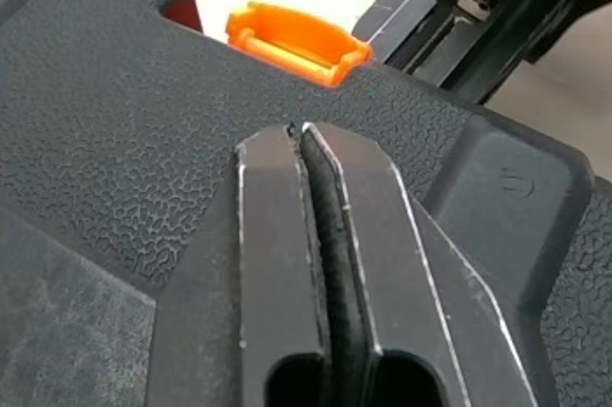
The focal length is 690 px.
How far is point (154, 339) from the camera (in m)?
0.06
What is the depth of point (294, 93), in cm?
13.2
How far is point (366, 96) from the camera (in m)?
0.13
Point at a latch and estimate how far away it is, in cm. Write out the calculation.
Position in the image: (294, 37)
Edge pixels: (229, 14), (357, 66)
Apparent size = √((357 - 229)² + (66 - 14)²) = 138 px
Actual size ≈ 2.9 cm
Distance from the camera = focal length · actual size / apparent size = 690 · 2.9 / 138 = 14.5 cm
